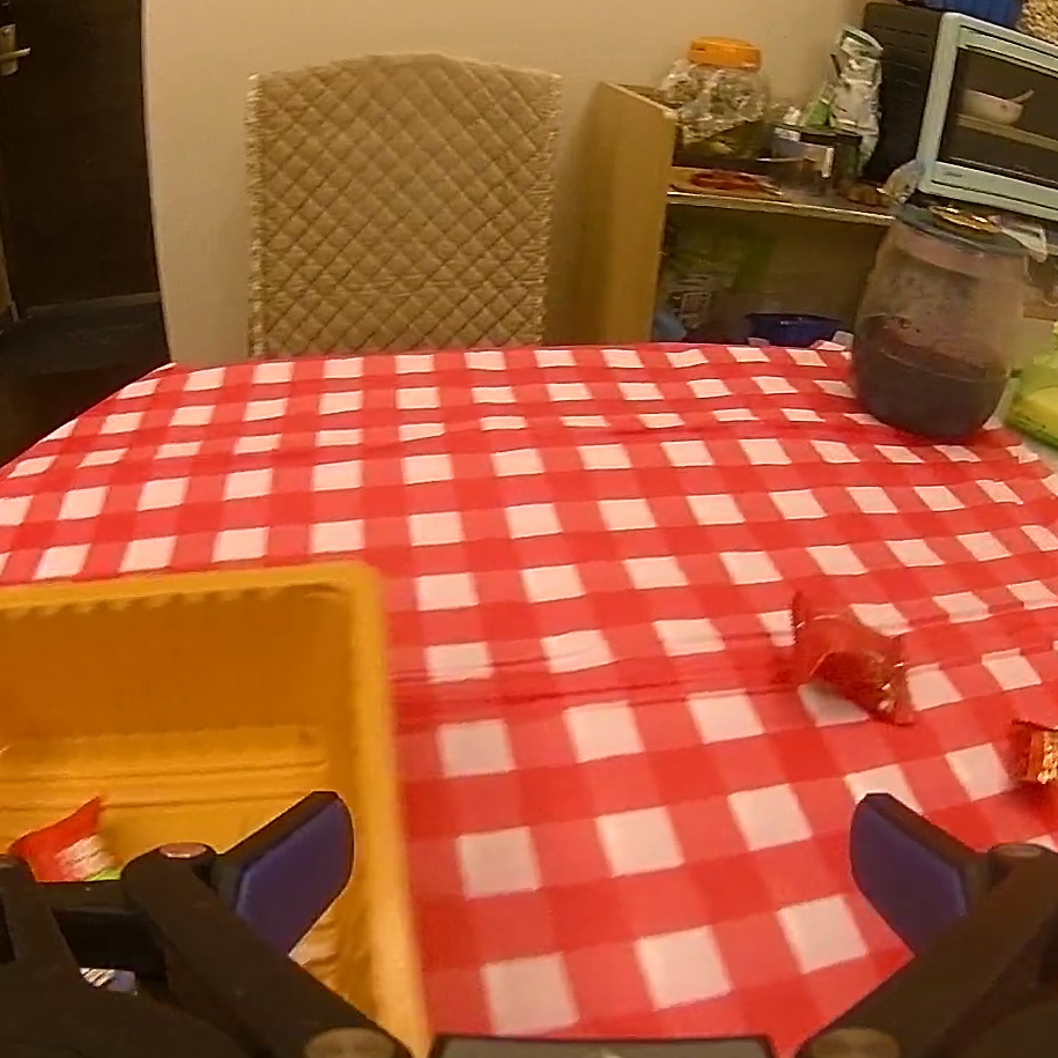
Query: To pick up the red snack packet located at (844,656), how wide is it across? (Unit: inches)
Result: 1.4 inches
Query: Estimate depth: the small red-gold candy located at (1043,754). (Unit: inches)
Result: 13.7 inches
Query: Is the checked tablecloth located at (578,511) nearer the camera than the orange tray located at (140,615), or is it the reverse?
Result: the orange tray
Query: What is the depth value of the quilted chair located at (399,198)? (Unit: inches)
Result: 42.2 inches
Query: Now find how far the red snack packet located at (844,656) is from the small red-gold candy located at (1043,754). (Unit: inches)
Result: 4.1 inches
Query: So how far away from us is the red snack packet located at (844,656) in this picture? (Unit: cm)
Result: 37.0 centimeters
